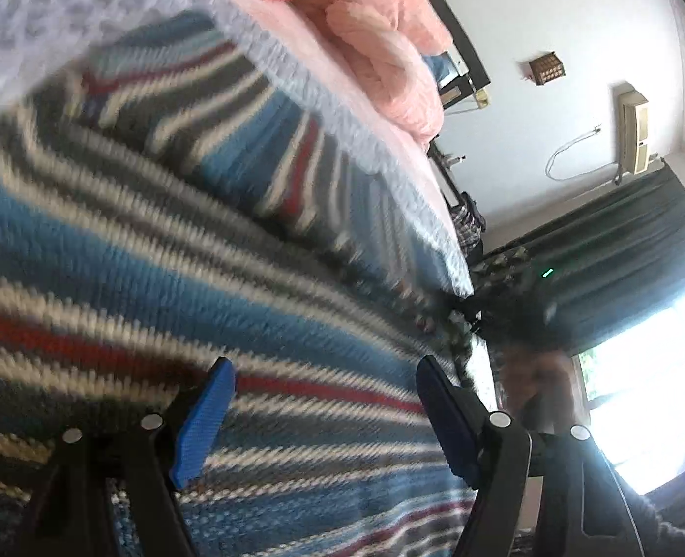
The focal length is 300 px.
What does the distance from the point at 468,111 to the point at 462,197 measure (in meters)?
0.740

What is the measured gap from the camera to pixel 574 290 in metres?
2.093

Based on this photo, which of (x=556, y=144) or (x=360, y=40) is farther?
(x=556, y=144)

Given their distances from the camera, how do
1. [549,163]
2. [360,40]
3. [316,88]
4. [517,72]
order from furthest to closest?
[549,163] > [517,72] > [360,40] > [316,88]

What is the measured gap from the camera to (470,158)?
218.0 cm

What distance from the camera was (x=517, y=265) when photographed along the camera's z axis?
255.7 centimetres

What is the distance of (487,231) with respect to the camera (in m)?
2.954

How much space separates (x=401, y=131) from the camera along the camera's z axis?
0.901m

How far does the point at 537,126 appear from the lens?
73.54 inches

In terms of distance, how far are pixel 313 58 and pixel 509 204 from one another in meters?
2.735

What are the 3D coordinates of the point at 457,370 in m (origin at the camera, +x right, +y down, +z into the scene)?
(0.156, 0.122, 0.377)

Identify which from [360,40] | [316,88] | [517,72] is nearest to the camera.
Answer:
[316,88]

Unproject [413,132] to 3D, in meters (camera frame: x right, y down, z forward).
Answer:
(0.250, -0.501, 0.950)

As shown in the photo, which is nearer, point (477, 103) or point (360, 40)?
point (360, 40)

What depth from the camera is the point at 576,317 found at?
78.65 inches

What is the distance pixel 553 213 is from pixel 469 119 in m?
1.495

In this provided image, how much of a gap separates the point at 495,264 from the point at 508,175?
0.866m

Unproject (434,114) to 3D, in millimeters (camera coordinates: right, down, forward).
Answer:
(312, -537, 872)

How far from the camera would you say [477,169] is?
7.458 feet

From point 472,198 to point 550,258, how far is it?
95.1 centimetres

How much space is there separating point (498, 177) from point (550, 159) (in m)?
0.574

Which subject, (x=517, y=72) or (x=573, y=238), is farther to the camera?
(x=573, y=238)

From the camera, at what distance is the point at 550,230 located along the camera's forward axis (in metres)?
2.464
